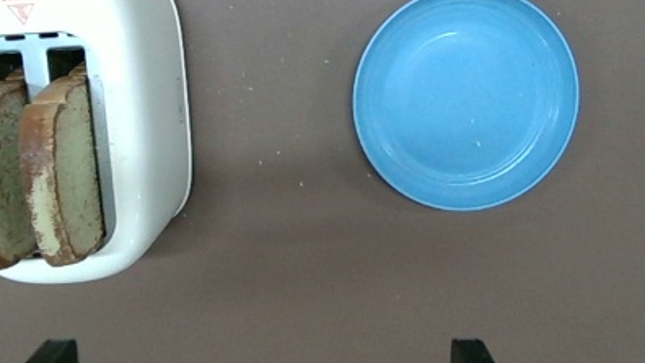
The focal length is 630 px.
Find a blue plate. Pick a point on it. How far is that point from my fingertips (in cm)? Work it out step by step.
Where the fingertips would meet: pixel (266, 352), depth ≈ 16.4 cm
Blue plate: pixel (466, 98), depth ≈ 56.5 cm
Forward = object depth − fingertip depth = 56.5 − 16.4 = 40.1 cm
Right of the fingertips ≈ 15.3 cm
Down from the fingertips ≈ -7.6 cm
Straight-line distance = √(forward² + right² + down²) = √(40.1² + 15.3² + (-7.6)²) = 43.6 cm
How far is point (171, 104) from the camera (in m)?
0.496
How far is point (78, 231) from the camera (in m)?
0.381
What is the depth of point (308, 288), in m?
0.596
